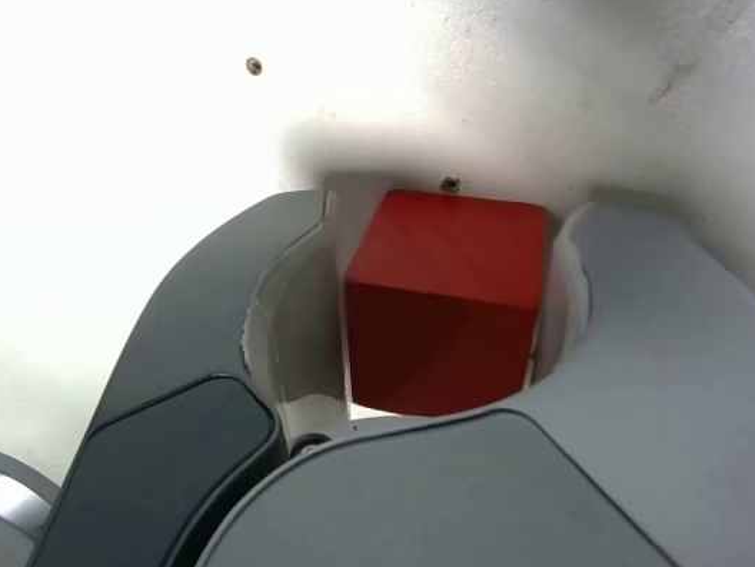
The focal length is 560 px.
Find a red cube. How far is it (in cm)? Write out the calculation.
Position in the image: (445, 269)
Endpoints: (345, 296), (536, 315)
Size in the image = sqrt((536 - 345)^2 + (315 - 296)^2) = 192 px
Physical size ≈ 3.8 cm
Depth = focal length * physical size / size in the image = 560 * 3.8 / 192 = 11.1 cm
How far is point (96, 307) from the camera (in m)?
0.22
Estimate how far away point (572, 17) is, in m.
0.11
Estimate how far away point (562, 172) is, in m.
0.13
